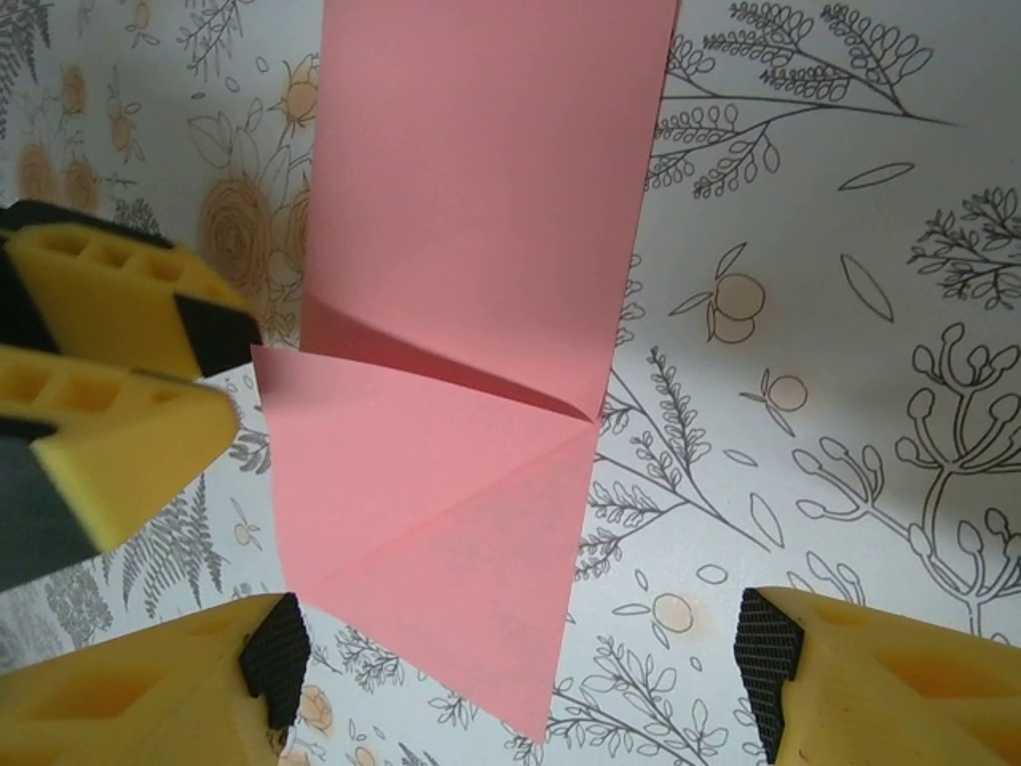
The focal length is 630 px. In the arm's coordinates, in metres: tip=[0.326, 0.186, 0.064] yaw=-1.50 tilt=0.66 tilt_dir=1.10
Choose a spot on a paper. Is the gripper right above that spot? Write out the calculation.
Paper: at (434, 407)
Where the gripper would land: (651, 520)
Offset right in the image: about -0.056 m
Offset up in the image: about 0.022 m
Image right, in the arm's axes = (cos(yaw), sin(yaw)) = (cos(-1.50), sin(-1.50)) = (0.071, -0.997)
Image up, in the arm's axes = (-sin(yaw), cos(yaw)) = (0.997, 0.071)
Move = offset right * image right + offset up * image up = -0.056 * (0.071, -0.997) + 0.022 * (0.997, 0.071) = (0.018, 0.057) m
Goal = tip + move = (0.326, 0.186) + (0.018, 0.057) = (0.344, 0.243) m
Distance to move = sqrt(0.018^2 + 0.057^2) = 0.060 m
Lined up (within 0.02 m)? 0.060 >= 0.02, so no
